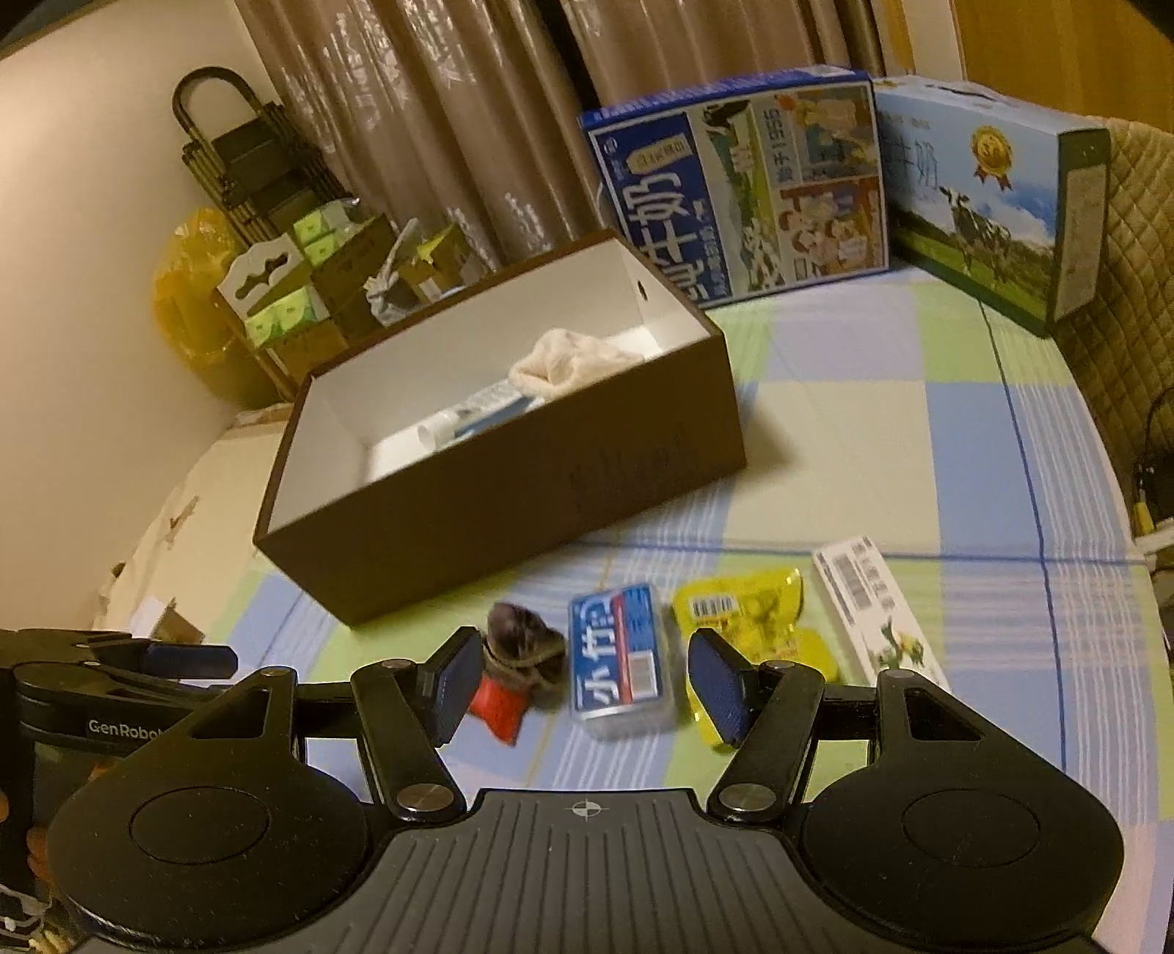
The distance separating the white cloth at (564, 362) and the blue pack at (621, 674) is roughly 26.4 centimeters.
